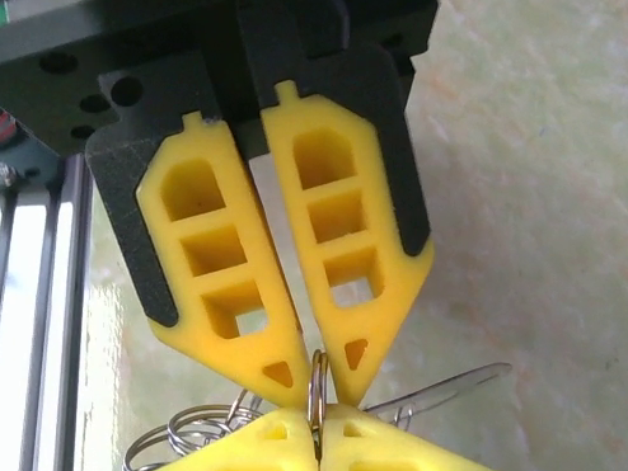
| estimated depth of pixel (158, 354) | 30 centimetres |
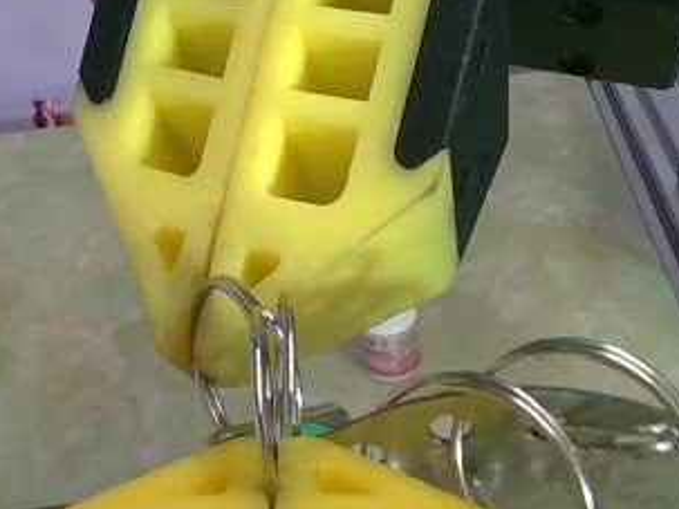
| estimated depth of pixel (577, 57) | 16 centimetres |
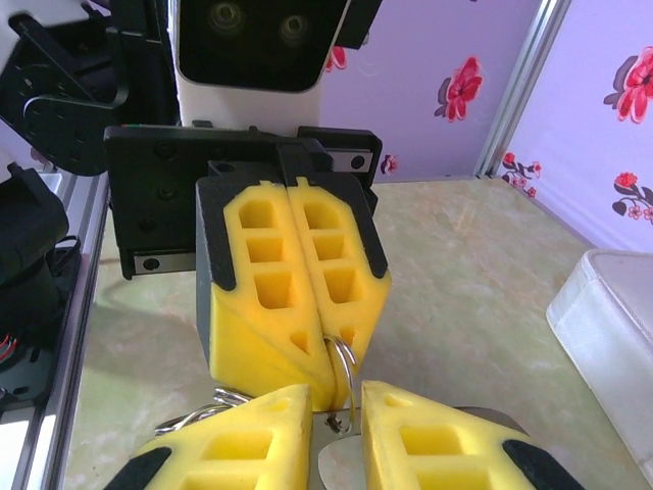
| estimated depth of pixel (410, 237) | 59 centimetres |
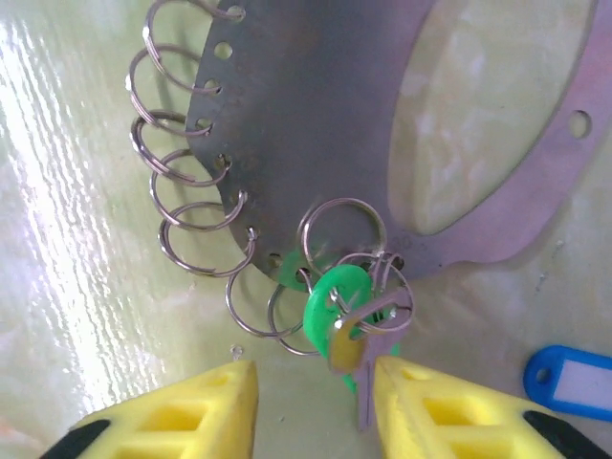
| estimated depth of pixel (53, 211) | 9 centimetres |
